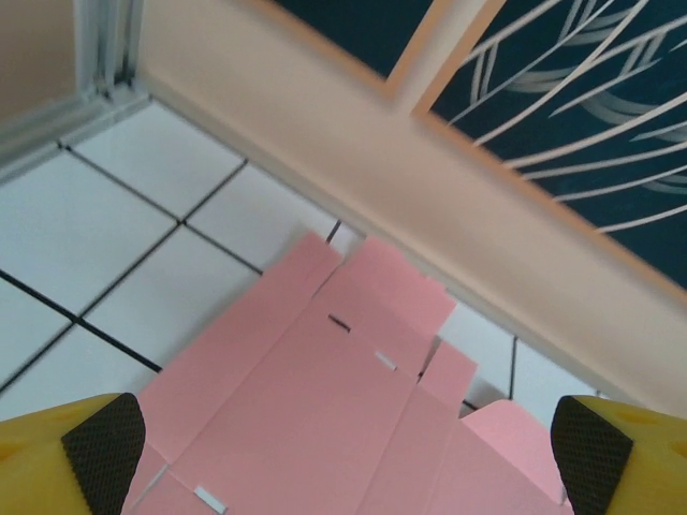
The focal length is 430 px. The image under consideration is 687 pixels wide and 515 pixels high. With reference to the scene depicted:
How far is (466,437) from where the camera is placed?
31.2cm

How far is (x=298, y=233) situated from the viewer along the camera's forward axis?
358 millimetres

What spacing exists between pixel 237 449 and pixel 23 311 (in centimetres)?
14.1

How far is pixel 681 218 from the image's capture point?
1.069 feet

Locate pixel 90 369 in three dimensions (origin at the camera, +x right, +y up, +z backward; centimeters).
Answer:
(-13.7, -6.0, -23.0)

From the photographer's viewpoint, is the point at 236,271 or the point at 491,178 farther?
the point at 491,178

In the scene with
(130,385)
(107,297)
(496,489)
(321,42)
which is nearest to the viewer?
(130,385)

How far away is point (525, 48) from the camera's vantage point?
0.960 ft

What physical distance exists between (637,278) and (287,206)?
1.022ft

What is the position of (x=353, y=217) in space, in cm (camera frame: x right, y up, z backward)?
(1.1, 4.0, -40.2)

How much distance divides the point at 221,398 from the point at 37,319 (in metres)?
0.111

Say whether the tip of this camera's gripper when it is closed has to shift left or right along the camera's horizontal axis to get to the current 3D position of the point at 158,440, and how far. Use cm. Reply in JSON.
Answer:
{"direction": "left", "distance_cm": 9.9}

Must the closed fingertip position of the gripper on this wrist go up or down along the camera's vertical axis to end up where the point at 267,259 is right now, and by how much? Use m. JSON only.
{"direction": "up", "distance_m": 0.035}

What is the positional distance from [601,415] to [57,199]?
0.319m

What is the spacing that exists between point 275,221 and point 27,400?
8.02 inches

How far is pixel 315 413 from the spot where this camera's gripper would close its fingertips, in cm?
19.1

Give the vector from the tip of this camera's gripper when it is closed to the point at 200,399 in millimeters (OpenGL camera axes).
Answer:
(-84, -47, -152)

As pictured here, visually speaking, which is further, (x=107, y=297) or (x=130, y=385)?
(x=107, y=297)

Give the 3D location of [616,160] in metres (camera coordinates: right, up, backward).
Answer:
(0.207, 0.075, -0.316)

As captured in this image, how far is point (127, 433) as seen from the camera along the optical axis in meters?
0.089

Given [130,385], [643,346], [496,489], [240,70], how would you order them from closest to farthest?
[130,385] → [496,489] → [240,70] → [643,346]

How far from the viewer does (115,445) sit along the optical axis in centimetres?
8.5

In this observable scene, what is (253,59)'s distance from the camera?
364 millimetres

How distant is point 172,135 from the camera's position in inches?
14.15

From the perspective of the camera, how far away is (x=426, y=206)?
0.395m

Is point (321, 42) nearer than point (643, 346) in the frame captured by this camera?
Yes

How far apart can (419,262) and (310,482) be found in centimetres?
22.5
